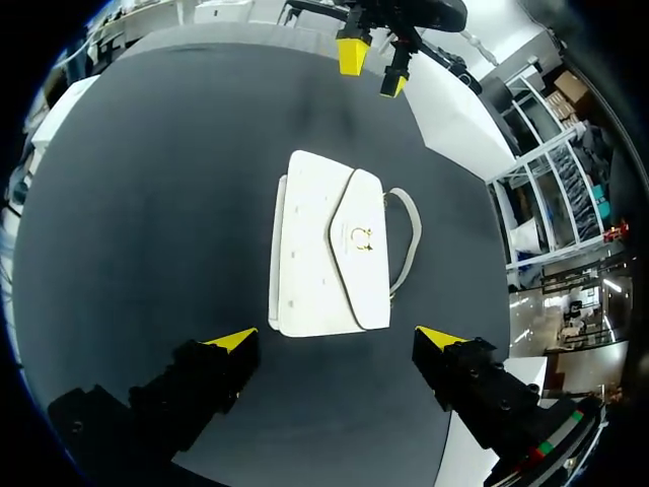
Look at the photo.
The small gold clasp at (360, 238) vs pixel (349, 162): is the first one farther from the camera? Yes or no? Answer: No
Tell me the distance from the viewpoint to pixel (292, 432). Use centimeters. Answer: It's 19.6 cm away.
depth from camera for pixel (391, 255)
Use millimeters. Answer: 319 mm, roughly.
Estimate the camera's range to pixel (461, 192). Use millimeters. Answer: Approximately 466 mm.
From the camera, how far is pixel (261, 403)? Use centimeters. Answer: Close to 19.5 cm.
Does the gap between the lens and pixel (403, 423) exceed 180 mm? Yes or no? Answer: Yes
